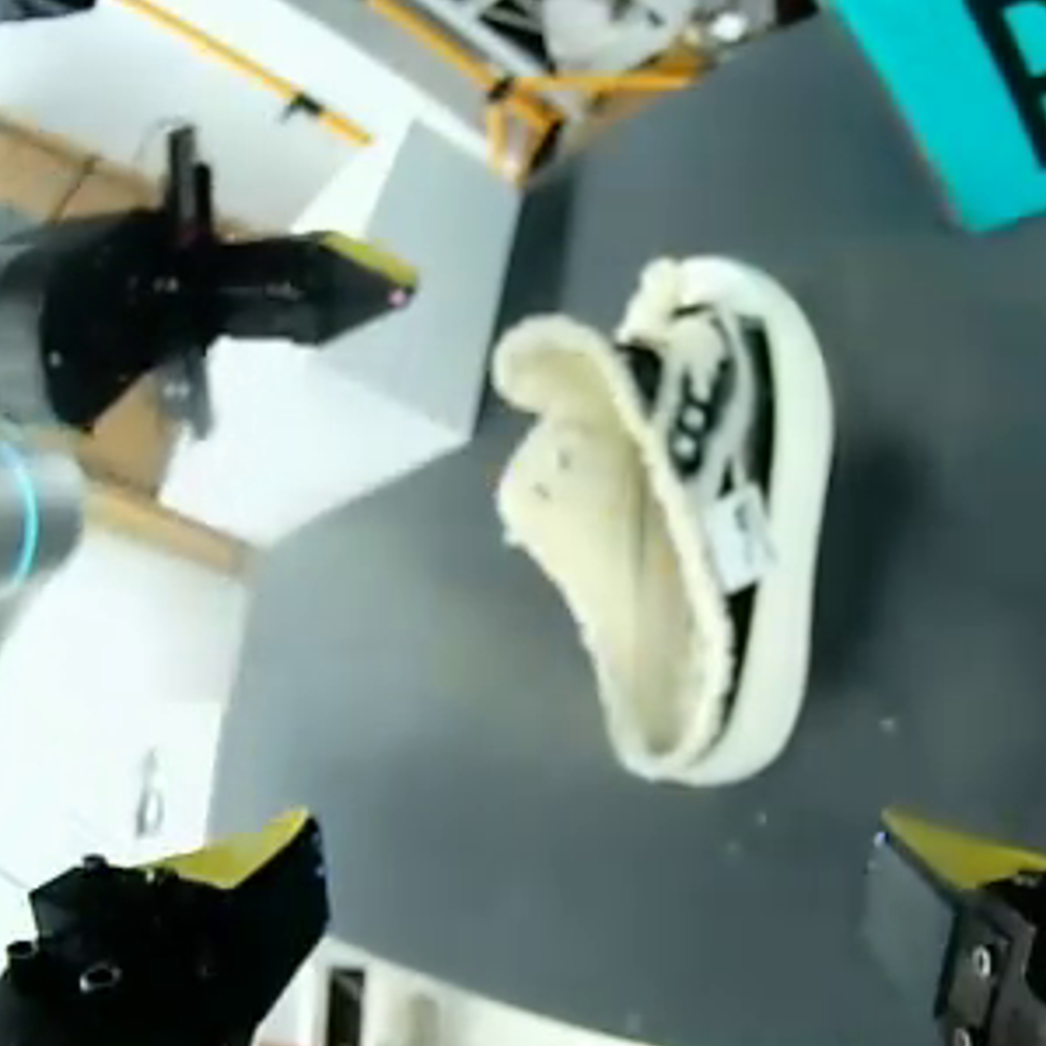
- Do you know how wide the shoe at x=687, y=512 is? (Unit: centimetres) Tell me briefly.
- For the shoe at x=687, y=512, the width is 14.1 cm.
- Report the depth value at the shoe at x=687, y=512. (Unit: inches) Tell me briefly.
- The shoe at x=687, y=512 appears at a camera distance of 10.4 in.
